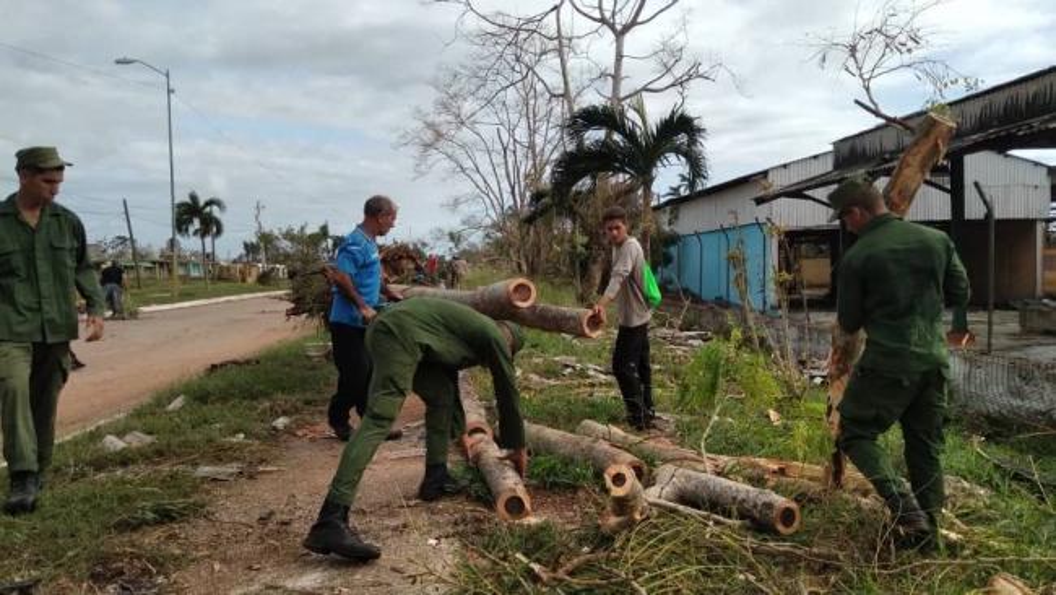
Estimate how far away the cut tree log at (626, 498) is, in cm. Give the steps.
Edge pixels: (621, 463), (616, 533)
Physical size ~ 30.4 cm
Apparent size = sqrt((621 - 616)**2 + (533 - 463)**2) = 70 px
Focal length ~ 880 px
Distance from the camera = focal length * physical size / apparent size = 880 * 30.4 / 70 = 382.2 cm
